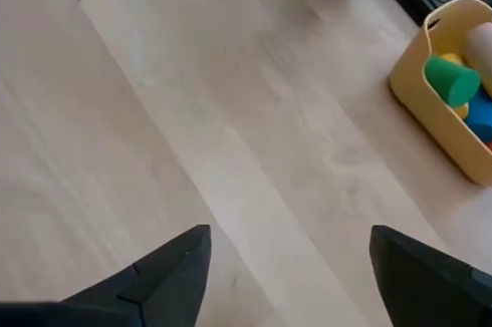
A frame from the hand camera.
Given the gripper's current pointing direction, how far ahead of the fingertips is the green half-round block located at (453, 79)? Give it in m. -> Estimated 0.156 m.
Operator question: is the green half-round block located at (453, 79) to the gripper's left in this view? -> No
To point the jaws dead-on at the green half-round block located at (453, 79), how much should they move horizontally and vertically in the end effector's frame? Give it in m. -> It's 0.131 m right and 0.041 m up.
